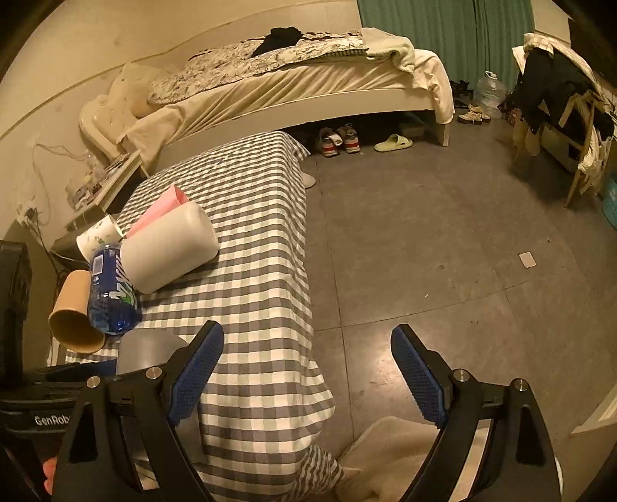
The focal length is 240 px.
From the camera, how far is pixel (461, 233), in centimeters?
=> roughly 79.8 centimeters
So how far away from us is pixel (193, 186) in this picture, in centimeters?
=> roughly 37.5 centimeters
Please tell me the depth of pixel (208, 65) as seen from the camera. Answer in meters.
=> roughly 1.164 meters
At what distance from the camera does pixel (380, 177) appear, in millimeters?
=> roughly 1085 millimeters
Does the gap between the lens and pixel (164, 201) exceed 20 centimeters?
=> yes
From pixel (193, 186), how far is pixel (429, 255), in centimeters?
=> roughly 76.3 centimeters
